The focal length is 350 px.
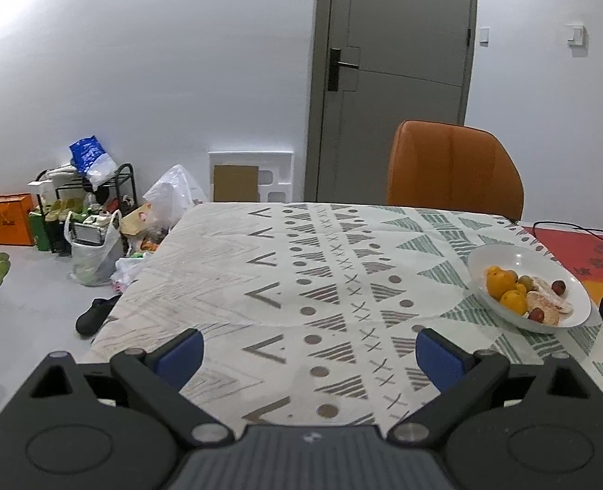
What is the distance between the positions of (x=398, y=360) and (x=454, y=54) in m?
1.883

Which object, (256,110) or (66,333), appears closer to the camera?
(66,333)

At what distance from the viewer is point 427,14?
4.838ft

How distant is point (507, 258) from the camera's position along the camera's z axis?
483mm

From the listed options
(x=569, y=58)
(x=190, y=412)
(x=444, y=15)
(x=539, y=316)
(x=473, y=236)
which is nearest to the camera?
(x=190, y=412)

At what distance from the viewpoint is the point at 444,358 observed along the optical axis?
0.356 feet

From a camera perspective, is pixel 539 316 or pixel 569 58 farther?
pixel 569 58

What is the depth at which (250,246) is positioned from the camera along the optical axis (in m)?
0.527

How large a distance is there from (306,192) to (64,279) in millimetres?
1499

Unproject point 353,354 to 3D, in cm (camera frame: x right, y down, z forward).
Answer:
(5.4, 11.5, 34.4)

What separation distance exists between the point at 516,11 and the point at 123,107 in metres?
2.119

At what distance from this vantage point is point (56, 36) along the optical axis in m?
1.378

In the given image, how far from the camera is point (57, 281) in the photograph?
5.210 ft

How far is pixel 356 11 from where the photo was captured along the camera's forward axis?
1.480 m

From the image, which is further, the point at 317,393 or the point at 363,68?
the point at 363,68

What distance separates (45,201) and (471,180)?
2265 mm

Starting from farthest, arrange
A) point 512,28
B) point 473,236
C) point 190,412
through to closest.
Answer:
point 512,28 > point 473,236 > point 190,412

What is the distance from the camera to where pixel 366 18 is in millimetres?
1498

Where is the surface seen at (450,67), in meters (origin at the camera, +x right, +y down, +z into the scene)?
(0.830, -1.003, 1.616)

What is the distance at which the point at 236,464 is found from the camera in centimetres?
5.0

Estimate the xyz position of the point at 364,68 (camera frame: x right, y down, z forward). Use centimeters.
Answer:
(32.7, -93.8, 163.0)

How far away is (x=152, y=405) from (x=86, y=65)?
2.178 meters

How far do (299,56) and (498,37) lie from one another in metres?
1.049
